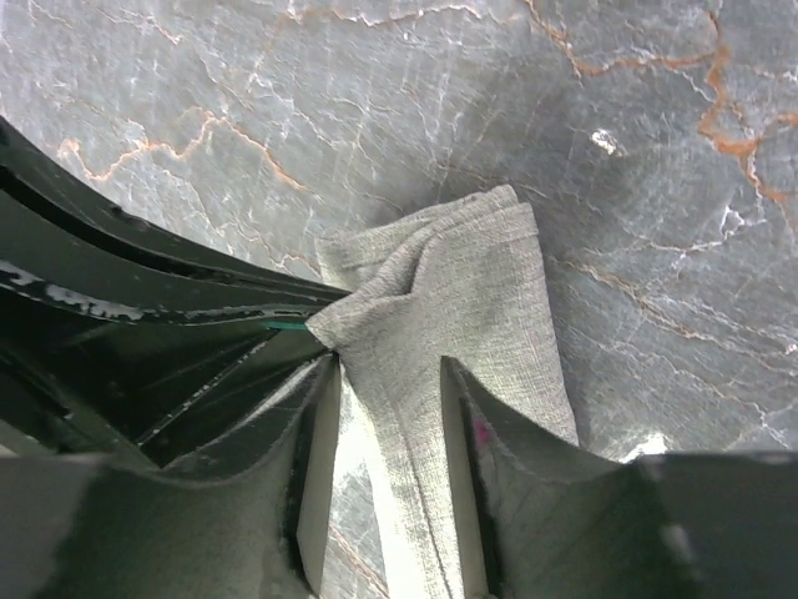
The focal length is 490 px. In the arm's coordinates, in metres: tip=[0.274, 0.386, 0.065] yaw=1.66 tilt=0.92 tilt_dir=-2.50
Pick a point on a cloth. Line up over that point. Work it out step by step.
Cloth: pixel (447, 281)
Where the gripper would land: (408, 361)
Error right in the image ≈ 0.010 m
Error up in the image ≈ 0.025 m
Image right, in the arm's axes = (cos(yaw), sin(yaw)) = (cos(1.66), sin(1.66)) = (-0.089, 0.996)
Image up, in the arm's axes = (-sin(yaw), cos(yaw)) = (-0.996, -0.089)
Move = error right × image right + error up × image up = 0.010 × (-0.089, 0.996) + 0.025 × (-0.996, -0.089) = (-0.026, 0.008) m
New position = tip + move = (0.274, 0.386) + (-0.026, 0.008) = (0.248, 0.394) m
Length of the move = √((-0.026)² + 0.008²) = 0.027 m
Lined up before the move (within 0.02 m)? 0.027 ≥ 0.02, so no
